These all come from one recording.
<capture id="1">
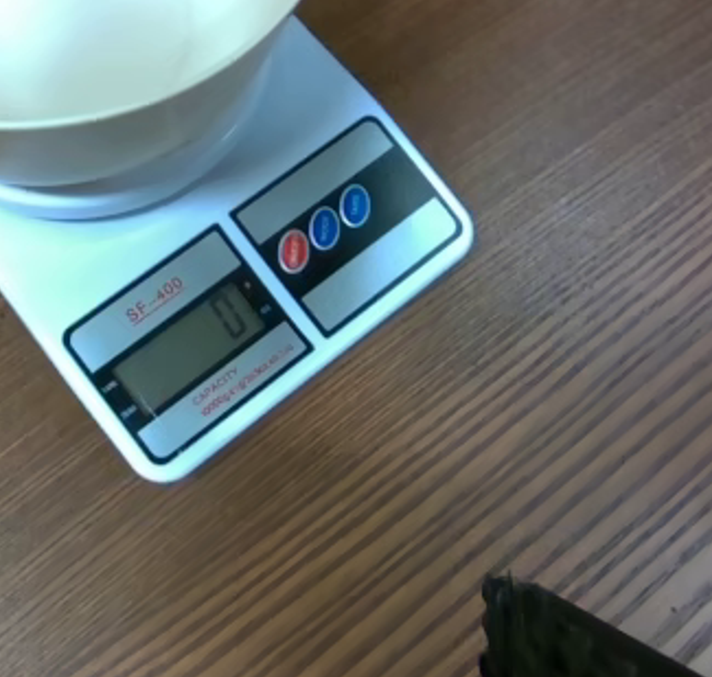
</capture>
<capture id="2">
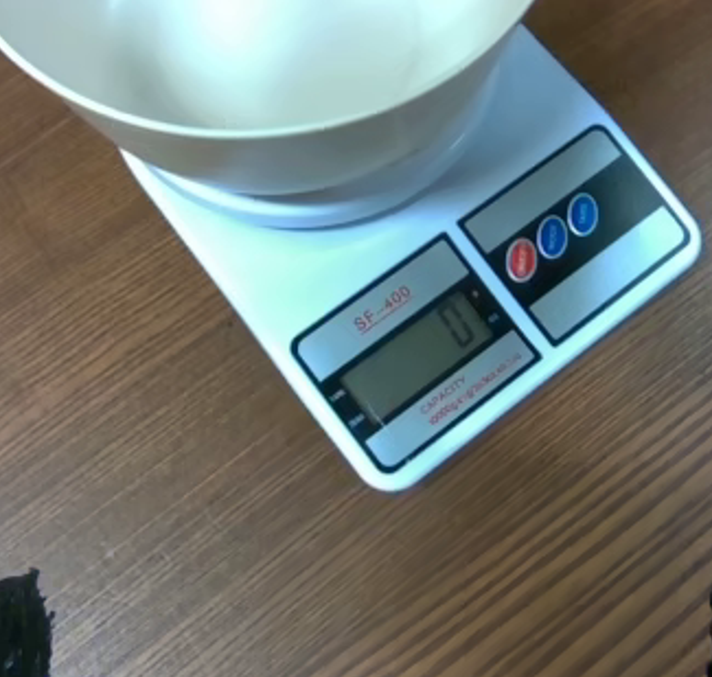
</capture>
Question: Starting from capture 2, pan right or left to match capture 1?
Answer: right

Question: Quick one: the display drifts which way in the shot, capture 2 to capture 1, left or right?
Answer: left

